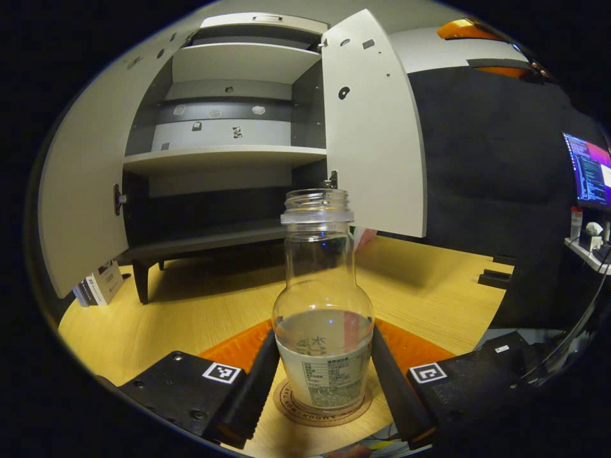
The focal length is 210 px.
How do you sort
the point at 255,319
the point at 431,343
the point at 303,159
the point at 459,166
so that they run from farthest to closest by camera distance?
the point at 459,166, the point at 303,159, the point at 255,319, the point at 431,343

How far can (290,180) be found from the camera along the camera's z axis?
2.159 feet

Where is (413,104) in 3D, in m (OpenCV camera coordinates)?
(0.158, -0.221, 0.224)

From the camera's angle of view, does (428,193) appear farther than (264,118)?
Yes

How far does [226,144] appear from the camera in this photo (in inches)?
22.77

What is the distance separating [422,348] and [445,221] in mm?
1200

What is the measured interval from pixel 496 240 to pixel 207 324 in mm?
1231

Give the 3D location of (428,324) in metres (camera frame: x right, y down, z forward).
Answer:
(0.185, 0.167, 0.239)

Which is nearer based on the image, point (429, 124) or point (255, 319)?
point (255, 319)

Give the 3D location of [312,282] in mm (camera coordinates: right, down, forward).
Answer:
(4, 32, 103)

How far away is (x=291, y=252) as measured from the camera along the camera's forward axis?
10.6 cm

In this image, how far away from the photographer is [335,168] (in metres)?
0.429

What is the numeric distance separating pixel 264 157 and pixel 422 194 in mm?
347

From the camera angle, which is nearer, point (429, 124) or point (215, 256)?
point (215, 256)

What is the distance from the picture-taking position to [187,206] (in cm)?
53.7

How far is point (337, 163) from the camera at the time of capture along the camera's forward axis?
1.381ft

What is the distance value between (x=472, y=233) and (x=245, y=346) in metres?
1.208

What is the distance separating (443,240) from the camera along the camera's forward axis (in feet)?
3.364

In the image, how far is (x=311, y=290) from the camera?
0.336 feet

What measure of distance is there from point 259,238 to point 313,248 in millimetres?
311

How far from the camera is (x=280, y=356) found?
11.1 cm

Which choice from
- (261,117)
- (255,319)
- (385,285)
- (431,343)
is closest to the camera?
(431,343)

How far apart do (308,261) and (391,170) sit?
26.8 centimetres
